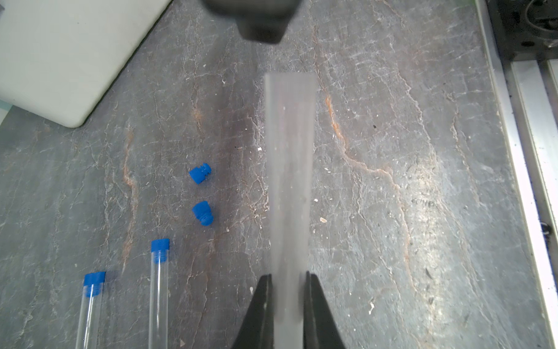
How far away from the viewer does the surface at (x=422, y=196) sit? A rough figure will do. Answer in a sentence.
The range from the camera to the surface at (x=422, y=196) is 7 inches.
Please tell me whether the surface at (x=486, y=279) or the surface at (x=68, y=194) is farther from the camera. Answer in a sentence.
Of the two, the surface at (x=486, y=279) and the surface at (x=68, y=194), the farther is the surface at (x=68, y=194).
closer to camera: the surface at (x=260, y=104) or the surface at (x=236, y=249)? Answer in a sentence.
The surface at (x=260, y=104) and the surface at (x=236, y=249) differ in depth, and the closer of them is the surface at (x=236, y=249).
